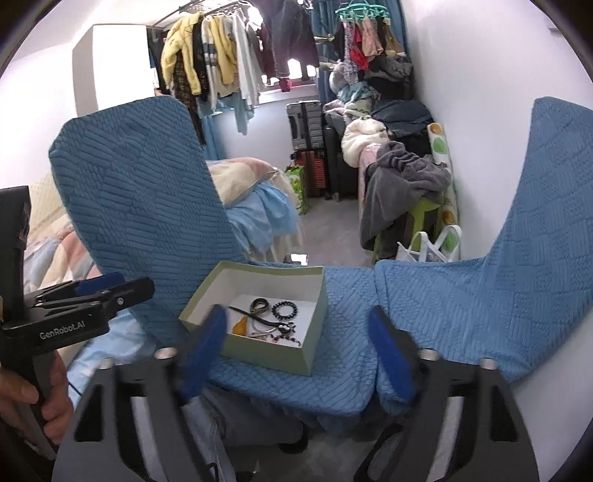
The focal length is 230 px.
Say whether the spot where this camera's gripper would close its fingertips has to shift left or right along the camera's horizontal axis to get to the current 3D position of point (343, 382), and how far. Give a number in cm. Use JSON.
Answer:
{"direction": "right", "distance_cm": 8.4}

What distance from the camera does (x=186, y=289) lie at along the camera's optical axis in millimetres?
420

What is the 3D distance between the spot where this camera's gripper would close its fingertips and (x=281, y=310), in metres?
0.385

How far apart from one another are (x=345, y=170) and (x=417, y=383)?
1.741m

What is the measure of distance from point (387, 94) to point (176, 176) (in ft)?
5.059

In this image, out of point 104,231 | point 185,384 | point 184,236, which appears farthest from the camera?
point 184,236

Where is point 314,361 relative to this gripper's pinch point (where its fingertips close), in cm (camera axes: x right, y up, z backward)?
(3.6, -17.6, -25.4)

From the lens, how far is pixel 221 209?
0.548 meters

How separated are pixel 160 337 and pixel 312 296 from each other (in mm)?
326

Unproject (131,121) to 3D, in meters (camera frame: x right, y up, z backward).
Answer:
(-0.300, 0.231, -0.289)

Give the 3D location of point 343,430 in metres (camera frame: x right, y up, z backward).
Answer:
(0.107, -0.401, -0.369)

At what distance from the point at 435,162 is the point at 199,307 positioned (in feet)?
3.939

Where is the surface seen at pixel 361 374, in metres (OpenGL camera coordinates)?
(0.118, -0.223, -0.341)

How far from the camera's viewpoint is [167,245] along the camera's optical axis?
0.390 metres

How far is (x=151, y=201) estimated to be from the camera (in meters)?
0.354

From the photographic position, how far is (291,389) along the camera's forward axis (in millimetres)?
341

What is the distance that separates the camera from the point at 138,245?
325 mm

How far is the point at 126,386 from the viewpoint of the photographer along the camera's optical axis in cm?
5.6

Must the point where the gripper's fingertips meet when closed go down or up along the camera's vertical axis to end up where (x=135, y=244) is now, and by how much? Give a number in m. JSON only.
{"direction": "up", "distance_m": 0.042}

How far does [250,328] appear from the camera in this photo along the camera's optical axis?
469 millimetres

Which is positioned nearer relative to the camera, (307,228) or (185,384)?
(185,384)

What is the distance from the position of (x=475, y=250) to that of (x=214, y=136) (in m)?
2.627

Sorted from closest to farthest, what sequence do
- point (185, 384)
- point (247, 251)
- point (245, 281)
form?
point (185, 384), point (245, 281), point (247, 251)

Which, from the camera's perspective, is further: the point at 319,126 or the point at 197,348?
the point at 319,126

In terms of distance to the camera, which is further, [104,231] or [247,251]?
[247,251]

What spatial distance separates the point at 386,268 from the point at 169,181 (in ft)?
1.797

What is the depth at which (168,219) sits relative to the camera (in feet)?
1.294
